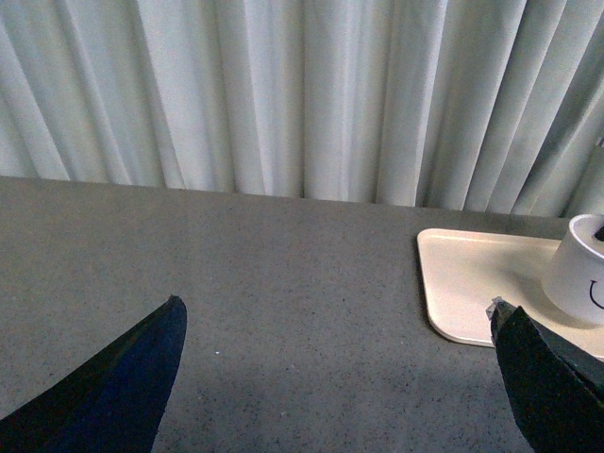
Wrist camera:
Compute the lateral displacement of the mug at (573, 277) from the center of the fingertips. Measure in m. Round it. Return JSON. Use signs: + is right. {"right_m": 0.28}
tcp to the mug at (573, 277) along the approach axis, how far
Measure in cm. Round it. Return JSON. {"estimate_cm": 24}
